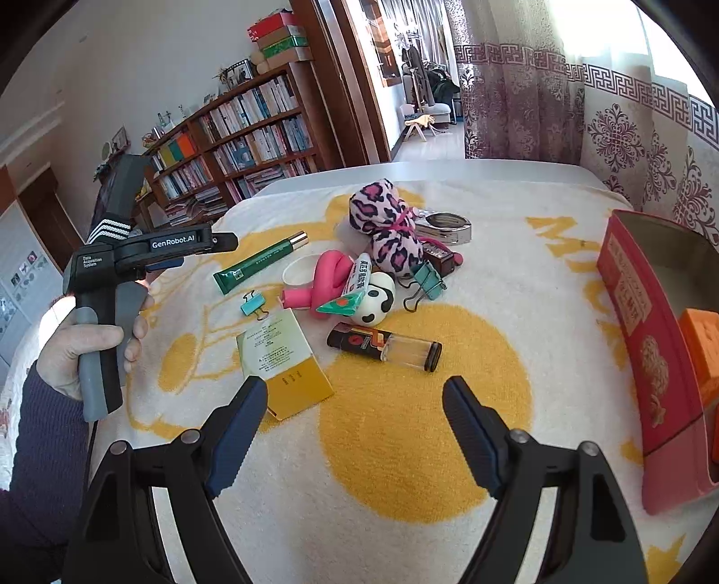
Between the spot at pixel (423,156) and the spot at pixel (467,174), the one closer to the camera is the spot at pixel (467,174).
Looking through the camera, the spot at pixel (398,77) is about 2818 millimeters away.
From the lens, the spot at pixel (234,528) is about 118 millimeters away.
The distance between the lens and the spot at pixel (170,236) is 175 millimeters.
